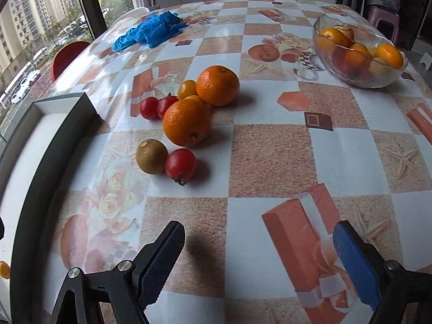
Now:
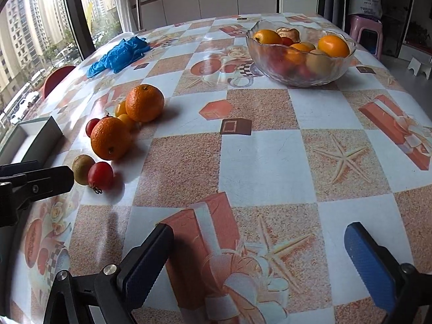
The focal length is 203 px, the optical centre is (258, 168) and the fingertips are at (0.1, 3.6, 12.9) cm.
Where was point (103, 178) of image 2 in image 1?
[190, 167]
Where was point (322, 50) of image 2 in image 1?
[383, 58]
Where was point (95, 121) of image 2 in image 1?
[153, 100]
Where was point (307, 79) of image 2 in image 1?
[369, 82]
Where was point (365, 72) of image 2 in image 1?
[406, 78]
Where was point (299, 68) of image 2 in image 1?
[362, 71]
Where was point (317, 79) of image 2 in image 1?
[376, 83]
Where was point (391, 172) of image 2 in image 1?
out of view
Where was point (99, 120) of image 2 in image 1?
[161, 100]
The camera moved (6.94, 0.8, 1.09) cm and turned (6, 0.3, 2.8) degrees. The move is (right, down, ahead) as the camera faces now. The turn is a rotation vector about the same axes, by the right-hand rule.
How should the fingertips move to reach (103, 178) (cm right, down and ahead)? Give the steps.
In image 1: (190, 167)
Lens distortion: too large to triangulate
Depth: about 11.9 cm
Right of the camera: about -11.6 cm
Down from the camera: about 0.7 cm
From the fingertips = (right, down, depth) - fingertips = (-11.6, 0.7, 11.9) - (0.1, 3.6, 12.9) = (-11.7, -2.9, -1.0) cm
Would the fingertips close on that exact spot? no
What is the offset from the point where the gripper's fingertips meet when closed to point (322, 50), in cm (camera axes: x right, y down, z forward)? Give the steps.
In image 1: (383, 58)
Lens distortion: too large to triangulate
Depth: about 17.8 cm
Right of the camera: about 6.7 cm
Down from the camera: about -12.4 cm
From the fingertips = (right, down, depth) - fingertips = (6.7, -12.4, 17.8) - (0.1, 3.6, 12.9) = (6.6, -16.0, 4.9) cm
Would the fingertips close on that exact spot? no
